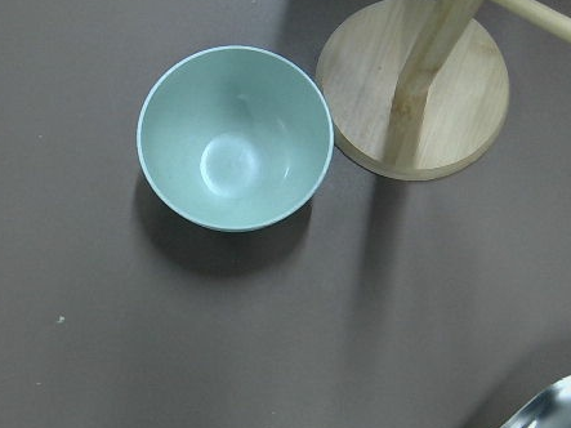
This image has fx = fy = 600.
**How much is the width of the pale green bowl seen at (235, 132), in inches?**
5.3

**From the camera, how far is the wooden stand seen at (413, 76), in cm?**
43.1

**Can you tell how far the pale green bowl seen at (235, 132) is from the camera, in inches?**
17.9

